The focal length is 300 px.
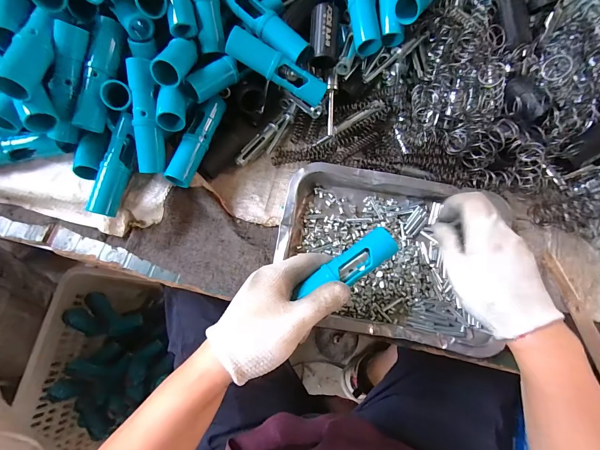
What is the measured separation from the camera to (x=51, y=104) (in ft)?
1.032

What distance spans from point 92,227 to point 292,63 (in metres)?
0.316

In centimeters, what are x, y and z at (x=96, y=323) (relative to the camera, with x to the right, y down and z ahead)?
(-48.5, 23.5, 71.1)

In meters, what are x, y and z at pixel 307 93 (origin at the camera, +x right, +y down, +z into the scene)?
(0.009, -0.155, 0.351)

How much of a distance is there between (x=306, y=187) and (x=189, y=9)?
232 mm

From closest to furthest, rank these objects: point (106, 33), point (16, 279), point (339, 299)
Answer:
point (339, 299) < point (106, 33) < point (16, 279)

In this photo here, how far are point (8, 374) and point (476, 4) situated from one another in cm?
113.2

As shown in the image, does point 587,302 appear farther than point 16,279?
No

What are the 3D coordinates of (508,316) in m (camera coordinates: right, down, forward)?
(0.178, 0.078, 0.255)

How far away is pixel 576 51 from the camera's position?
339mm

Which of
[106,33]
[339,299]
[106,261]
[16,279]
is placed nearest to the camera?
[339,299]

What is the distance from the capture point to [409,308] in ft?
1.101

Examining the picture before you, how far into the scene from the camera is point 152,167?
34.2 centimetres

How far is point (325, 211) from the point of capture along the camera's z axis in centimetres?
36.9

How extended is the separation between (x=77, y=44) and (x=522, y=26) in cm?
48.3

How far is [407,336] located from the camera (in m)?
0.312

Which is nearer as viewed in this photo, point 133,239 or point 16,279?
point 133,239

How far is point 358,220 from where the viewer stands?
36.8 cm

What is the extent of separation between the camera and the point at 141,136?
332mm

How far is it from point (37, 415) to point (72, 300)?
0.237 meters

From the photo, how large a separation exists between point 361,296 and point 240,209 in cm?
18.4

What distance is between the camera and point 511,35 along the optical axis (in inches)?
13.15
